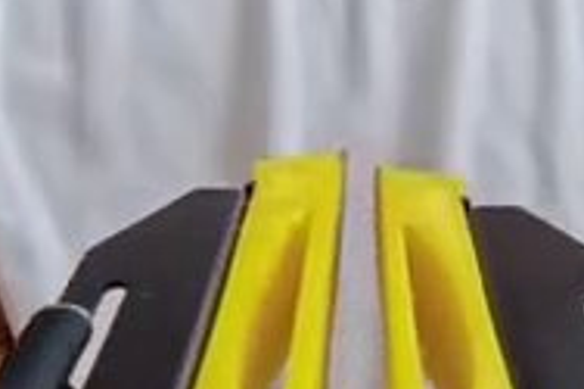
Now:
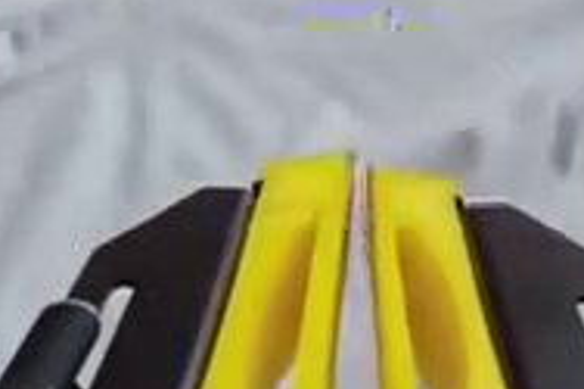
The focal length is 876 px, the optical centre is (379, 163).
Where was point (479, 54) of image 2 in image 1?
out of view
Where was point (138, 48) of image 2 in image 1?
out of view
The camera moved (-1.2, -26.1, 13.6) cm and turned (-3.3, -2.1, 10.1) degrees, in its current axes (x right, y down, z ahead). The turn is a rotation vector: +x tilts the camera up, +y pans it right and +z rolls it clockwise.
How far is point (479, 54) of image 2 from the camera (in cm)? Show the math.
In image 1: out of view, so can't triangulate
Depth ≈ 33.6 cm
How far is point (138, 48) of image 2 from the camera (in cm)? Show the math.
In image 1: out of view, so can't triangulate
Depth ≈ 32.5 cm
